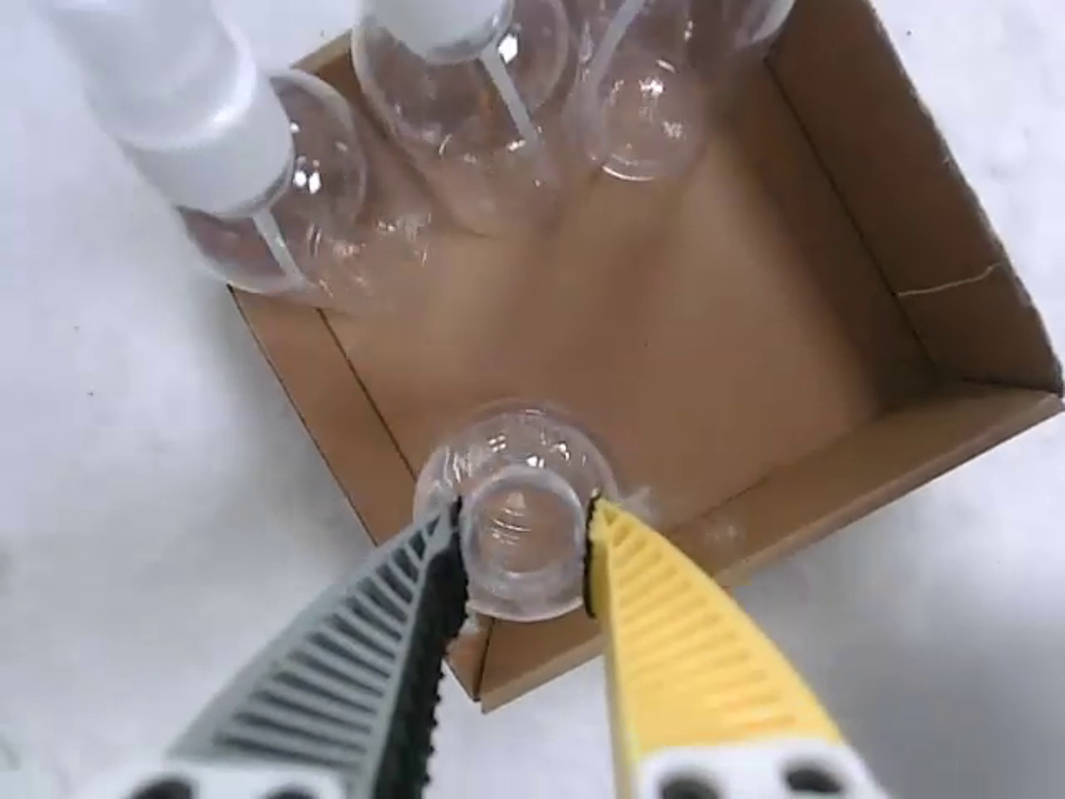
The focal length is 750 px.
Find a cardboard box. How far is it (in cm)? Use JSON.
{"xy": [792, 332], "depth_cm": 22.6}
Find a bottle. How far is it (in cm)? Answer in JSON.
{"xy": [257, 157], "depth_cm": 12.0}
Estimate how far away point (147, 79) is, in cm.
10.1
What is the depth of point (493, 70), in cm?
13.9
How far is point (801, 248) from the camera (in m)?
0.226
